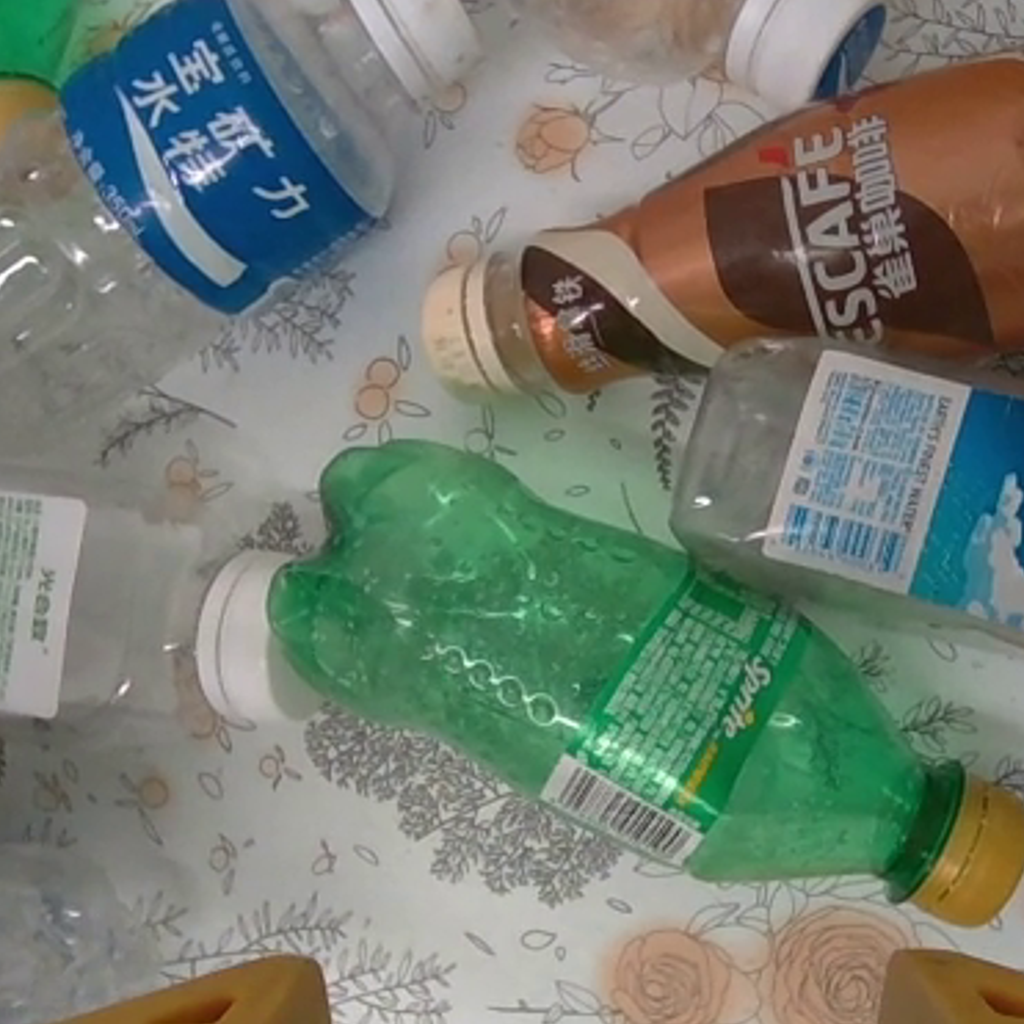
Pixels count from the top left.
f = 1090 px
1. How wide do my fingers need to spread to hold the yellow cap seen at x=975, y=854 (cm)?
1.7cm.
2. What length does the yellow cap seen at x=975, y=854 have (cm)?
2.9cm.
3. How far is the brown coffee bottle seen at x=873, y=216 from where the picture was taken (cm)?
20.0cm.
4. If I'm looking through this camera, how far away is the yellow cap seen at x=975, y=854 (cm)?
21.2cm.
